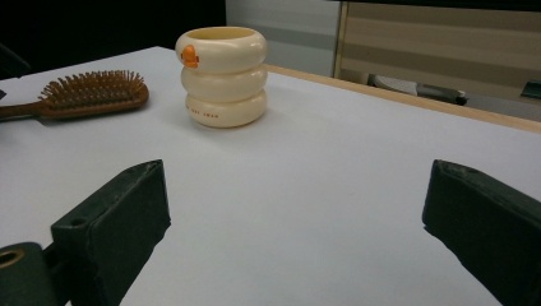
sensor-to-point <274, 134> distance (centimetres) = 31.9
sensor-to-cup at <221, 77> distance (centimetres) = 29.5
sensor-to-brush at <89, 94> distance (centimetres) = 35.5
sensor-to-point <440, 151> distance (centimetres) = 28.9
